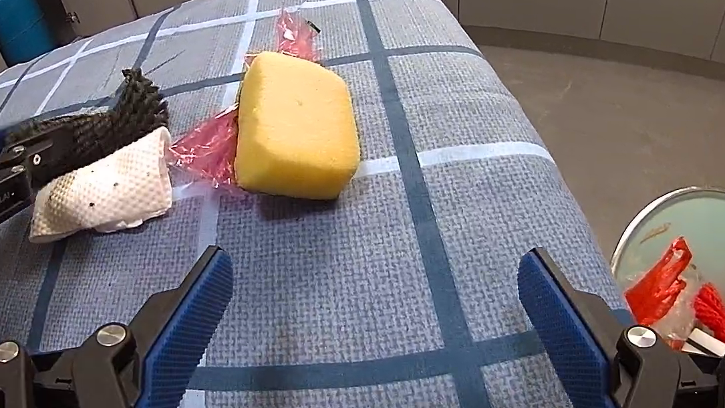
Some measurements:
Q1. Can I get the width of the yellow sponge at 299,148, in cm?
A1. 5.5 cm

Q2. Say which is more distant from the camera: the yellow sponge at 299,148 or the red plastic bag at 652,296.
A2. the red plastic bag

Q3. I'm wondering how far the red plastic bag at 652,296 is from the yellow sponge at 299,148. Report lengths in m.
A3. 0.288 m

